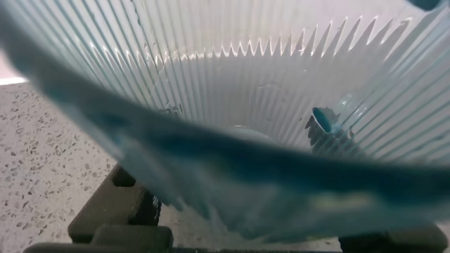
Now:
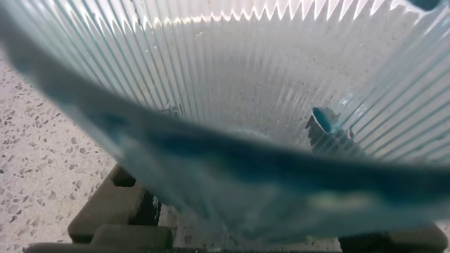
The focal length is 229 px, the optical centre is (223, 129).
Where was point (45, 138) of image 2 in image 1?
[63, 165]
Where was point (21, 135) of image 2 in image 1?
[44, 162]
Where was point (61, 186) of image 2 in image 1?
[78, 205]
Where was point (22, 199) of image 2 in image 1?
[47, 216]
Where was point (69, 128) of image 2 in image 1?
[83, 156]
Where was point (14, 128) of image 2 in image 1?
[38, 156]
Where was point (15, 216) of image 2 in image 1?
[42, 229]
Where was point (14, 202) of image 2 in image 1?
[41, 218]
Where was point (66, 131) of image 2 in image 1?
[81, 158]
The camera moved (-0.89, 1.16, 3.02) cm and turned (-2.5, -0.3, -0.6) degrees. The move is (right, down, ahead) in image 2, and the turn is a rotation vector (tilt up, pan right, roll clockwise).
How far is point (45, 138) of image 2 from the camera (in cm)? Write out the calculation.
Same point in image 1: (63, 165)
Lens distortion: small
Without the rotation = (63, 165) rotated by (2.5, 0.3, 0.6) degrees = (65, 153)
Shift in x = 65 − 45 = 20 px
Pixels from centre = 65 − 223 = -158 px
Depth = (focal length × move right − pixels from centre × move ahead) ÷ shift = (229 × (-0.89) − (-158) × 3.02) ÷ 20 = (-203.81 − (-477.16)) ÷ 20 = 273.35 ÷ 20 = 13.7 cm
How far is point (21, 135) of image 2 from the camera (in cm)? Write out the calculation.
Same point in image 1: (44, 162)
Lens distortion: small
Without the rotation = (44, 162) rotated by (2.5, 0.3, 0.6) degrees = (47, 150)
Shift in x = 47 − 21 = 26 px
Pixels from centre = 47 − 223 = -176 px
Depth = (focal length × move right − pixels from centre × move ahead) ÷ shift = (229 × (-0.89) − (-176) × 3.02) ÷ 26 = (-203.81 − (-531.52)) ÷ 26 = 327.71 ÷ 26 = 12.6 cm
